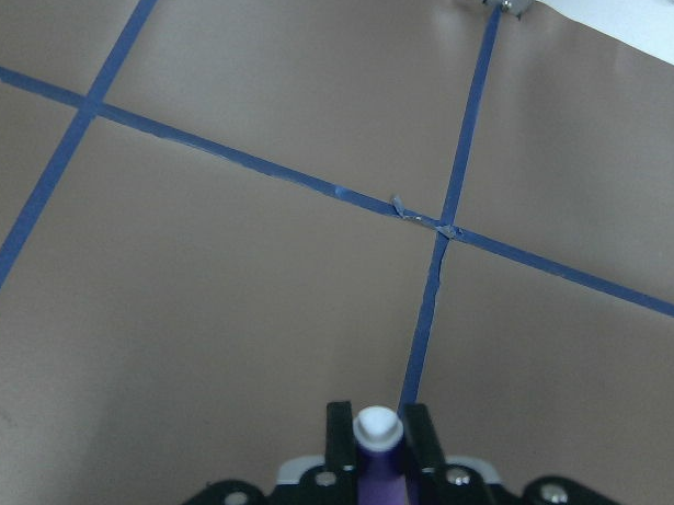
Q: Estimate the distance from the camera to pixel (570, 155).
a: 400 millimetres
b: 191 millimetres
A: a: 400 millimetres
Q: Which is the closer of the two, pixel (658, 386) or pixel (104, 363)?
a: pixel (104, 363)
b: pixel (658, 386)
A: a: pixel (104, 363)
Q: Estimate how far pixel (526, 297) lies from pixel (539, 475) in the physical scene.
a: 114 millimetres
b: 217 millimetres
c: 413 millimetres
A: a: 114 millimetres
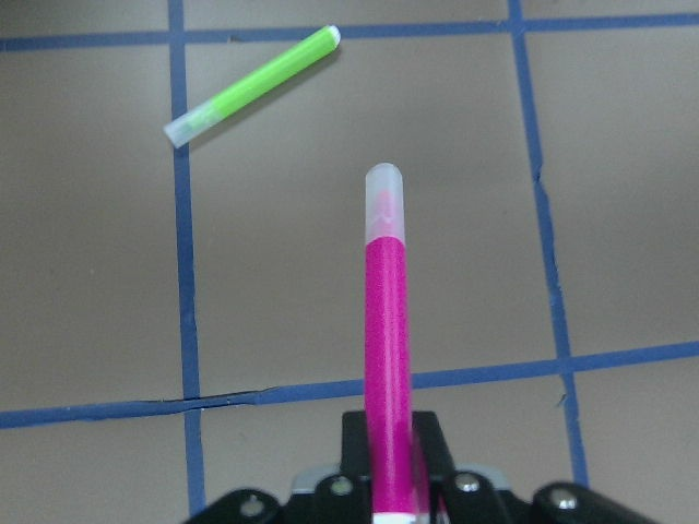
Q: Estimate the distance from the camera to the pink pen @ (387, 326).
a: 97 millimetres
b: 164 millimetres
A: b: 164 millimetres
Q: Estimate how far pixel (308, 27) lies from the pink pen @ (387, 326) in the physical scene.
a: 268 millimetres
b: 164 millimetres
c: 439 millimetres
A: a: 268 millimetres
